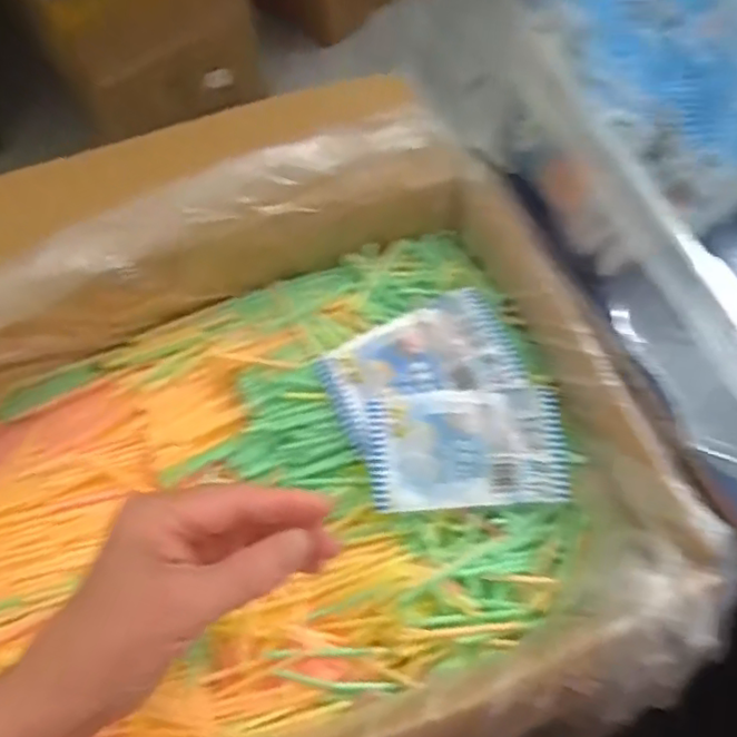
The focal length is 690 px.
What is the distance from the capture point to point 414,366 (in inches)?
16.18

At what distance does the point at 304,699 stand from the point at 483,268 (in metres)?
0.277

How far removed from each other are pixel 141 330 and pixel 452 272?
19.8 cm

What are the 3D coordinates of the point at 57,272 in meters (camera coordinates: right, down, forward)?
(-0.162, -0.050, 0.360)

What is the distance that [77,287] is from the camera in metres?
0.372

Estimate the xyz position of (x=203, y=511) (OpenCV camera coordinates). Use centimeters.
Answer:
(-7.2, 6.3, 30.3)

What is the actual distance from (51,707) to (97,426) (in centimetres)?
20.2

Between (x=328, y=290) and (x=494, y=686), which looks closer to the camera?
(x=494, y=686)

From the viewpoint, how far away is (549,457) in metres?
0.378

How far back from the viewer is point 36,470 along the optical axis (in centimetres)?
43.0

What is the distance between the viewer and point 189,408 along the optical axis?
0.439m

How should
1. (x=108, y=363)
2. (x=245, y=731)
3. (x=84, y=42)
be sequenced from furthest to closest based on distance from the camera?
(x=84, y=42) → (x=108, y=363) → (x=245, y=731)

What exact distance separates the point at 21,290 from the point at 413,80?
1280 mm

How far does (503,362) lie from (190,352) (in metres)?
0.195

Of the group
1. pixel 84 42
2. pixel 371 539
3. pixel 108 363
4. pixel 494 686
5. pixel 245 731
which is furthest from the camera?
pixel 84 42

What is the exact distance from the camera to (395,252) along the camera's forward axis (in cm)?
45.1

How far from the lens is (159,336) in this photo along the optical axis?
0.434m

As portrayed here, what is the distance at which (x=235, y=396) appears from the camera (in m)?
0.440

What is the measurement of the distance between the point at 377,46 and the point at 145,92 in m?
0.509

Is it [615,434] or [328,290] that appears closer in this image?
[615,434]

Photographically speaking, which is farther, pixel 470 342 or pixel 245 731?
pixel 470 342

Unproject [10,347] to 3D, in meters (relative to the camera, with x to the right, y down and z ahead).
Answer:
(-0.196, -0.011, 0.380)

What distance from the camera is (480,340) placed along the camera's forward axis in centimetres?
41.0
